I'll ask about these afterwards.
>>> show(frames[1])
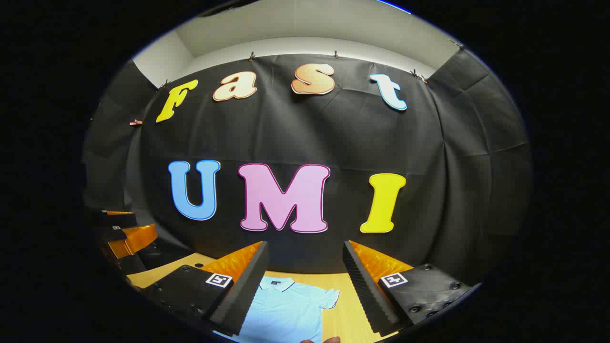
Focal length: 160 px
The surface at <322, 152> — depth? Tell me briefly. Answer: I'd estimate 57.1 cm.
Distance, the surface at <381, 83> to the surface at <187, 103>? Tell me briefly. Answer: It comes to 106.1 cm.
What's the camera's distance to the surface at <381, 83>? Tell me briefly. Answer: The camera is 60.9 cm from the surface at <381, 83>.
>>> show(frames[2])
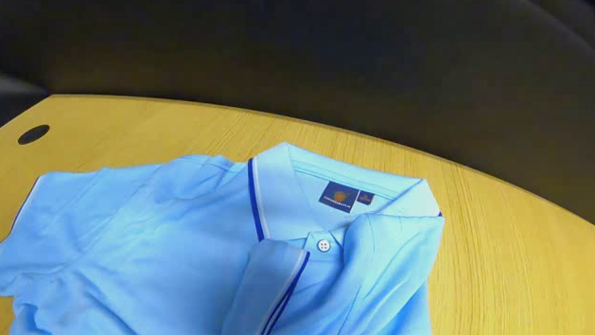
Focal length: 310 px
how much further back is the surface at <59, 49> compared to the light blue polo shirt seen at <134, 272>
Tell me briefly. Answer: 12.0 cm farther.
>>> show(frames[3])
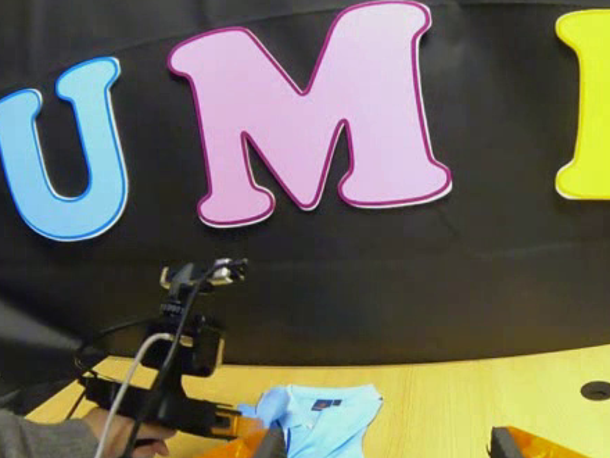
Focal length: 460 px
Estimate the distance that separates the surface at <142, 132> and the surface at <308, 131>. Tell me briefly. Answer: I'd say 25.2 cm.
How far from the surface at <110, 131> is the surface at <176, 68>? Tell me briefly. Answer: Best guess: 15.0 cm.
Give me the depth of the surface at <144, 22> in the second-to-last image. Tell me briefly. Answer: Its depth is about 25.5 cm.
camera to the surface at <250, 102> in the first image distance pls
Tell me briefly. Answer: Close to 57.1 cm.
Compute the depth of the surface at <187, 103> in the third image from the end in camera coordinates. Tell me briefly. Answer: 54.1 cm or so.
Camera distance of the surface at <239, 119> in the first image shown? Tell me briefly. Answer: The depth is 56.3 cm.
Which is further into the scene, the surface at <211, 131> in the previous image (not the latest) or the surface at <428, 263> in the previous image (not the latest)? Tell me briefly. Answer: The surface at <211, 131> in the previous image (not the latest) lies farther out.
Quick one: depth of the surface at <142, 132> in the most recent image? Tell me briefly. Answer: Around 61.4 cm.
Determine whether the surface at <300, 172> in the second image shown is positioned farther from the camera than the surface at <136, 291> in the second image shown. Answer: yes
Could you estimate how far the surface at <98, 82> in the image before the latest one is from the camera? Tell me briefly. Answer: About 35.8 cm from the camera.
